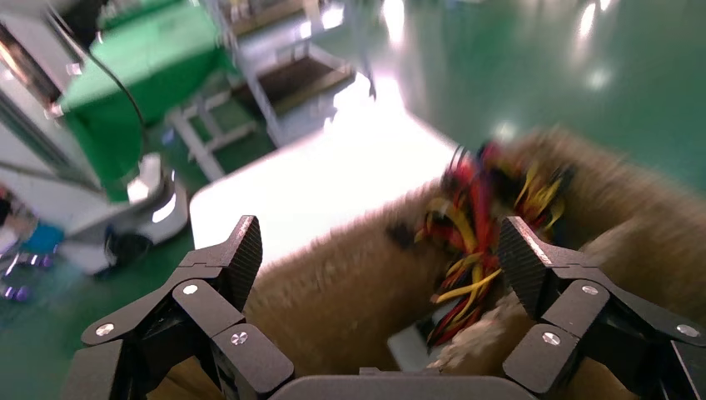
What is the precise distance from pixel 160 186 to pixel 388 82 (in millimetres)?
1602

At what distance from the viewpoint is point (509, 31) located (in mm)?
2504

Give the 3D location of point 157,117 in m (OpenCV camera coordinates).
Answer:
(-0.707, -0.310, 1.290)

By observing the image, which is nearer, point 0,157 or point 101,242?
point 0,157

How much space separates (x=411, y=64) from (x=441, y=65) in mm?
240

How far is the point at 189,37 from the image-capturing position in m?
1.249

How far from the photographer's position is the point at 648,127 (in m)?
1.556

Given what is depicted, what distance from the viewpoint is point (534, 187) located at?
0.946 feet

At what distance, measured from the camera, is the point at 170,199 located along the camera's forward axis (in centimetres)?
188.0

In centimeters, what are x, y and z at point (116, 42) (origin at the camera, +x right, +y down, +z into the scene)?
(-94.1, -63.3, 141.3)

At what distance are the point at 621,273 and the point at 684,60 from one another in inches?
88.13

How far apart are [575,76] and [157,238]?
239.3 centimetres

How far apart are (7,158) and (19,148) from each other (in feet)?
0.192

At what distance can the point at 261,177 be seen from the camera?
86.5 centimetres

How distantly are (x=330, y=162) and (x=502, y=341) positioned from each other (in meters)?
0.654

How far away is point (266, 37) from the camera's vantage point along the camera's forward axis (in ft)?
4.542

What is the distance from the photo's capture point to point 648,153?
4.790 ft

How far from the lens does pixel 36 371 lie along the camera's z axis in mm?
1581

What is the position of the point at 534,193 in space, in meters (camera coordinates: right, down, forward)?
(0.142, -0.008, 0.287)

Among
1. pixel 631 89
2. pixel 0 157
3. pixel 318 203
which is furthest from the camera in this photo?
pixel 631 89

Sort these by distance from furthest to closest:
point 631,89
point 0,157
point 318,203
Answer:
point 631,89
point 0,157
point 318,203

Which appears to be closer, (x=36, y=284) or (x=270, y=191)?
(x=270, y=191)
